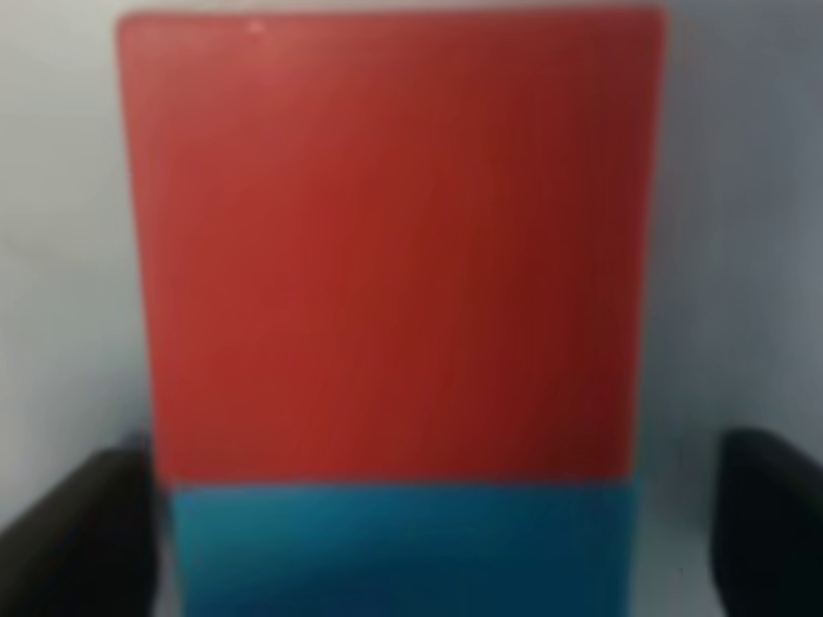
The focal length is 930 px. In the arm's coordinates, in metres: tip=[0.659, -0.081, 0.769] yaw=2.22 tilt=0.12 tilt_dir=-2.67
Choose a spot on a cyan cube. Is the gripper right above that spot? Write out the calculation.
Cyan cube: pixel (397, 549)
Where the gripper would land: (411, 483)
Error right in the image ≈ -0.004 m
Error up in the image ≈ 0.008 m, ignoring height (the point only appears below the landing spot because of the viewpoint)
Image right, in the arm's axes = (cos(yaw), sin(yaw)) = (cos(2.22), sin(2.22)) = (-0.605, 0.797)
Image up, in the arm's axes = (-sin(yaw), cos(yaw)) = (-0.797, -0.605)
Move = error right · image right + error up · image up = -0.004 · (-0.605, 0.797) + 0.008 · (-0.797, -0.605) = (-0.004, -0.008) m
Target = tip + move = (0.659, -0.081) + (-0.004, -0.008) = (0.655, -0.089) m
Distance to move = √((-0.004)² + (-0.008)²) = 0.009 m
Lined up (within 0.02 m)? 0.009 < 0.02, so yes
